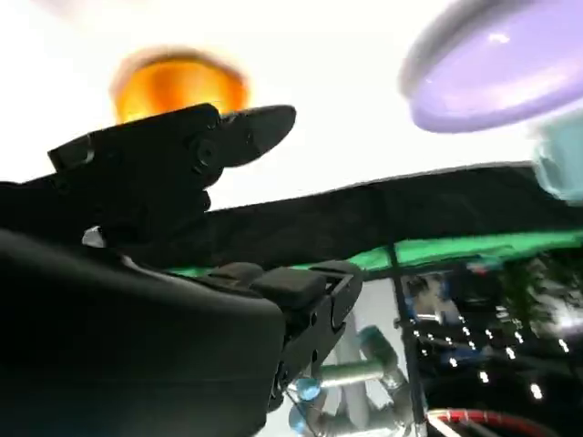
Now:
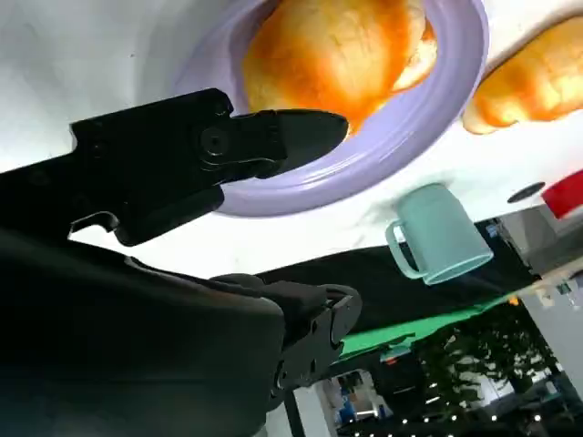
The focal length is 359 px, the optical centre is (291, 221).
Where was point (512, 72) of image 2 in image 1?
out of view
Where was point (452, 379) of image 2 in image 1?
[528, 299]
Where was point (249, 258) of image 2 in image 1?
[403, 160]
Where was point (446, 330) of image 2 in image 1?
[535, 253]
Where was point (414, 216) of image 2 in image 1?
[565, 137]
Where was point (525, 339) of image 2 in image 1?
out of view
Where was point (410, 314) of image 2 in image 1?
[515, 227]
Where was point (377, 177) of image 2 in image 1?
[552, 104]
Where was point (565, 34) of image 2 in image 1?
out of view
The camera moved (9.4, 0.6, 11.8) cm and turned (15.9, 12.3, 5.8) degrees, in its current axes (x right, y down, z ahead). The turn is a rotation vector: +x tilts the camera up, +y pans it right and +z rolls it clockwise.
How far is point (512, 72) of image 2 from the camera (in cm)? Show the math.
In image 1: out of view, so can't triangulate
Depth: about 24.0 cm
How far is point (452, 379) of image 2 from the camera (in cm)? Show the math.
In image 1: (528, 299)
Lens distortion: small
Without the rotation = (528, 299) rotated by (-15.9, -12.3, -5.8) degrees = (456, 376)
Shift in x = 456 - 452 = 4 px, too small to triangulate
Depth: about 350.2 cm
